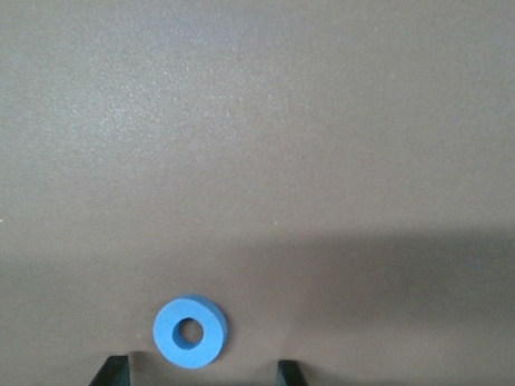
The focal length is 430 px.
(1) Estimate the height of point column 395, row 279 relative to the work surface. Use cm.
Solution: 0.0 cm
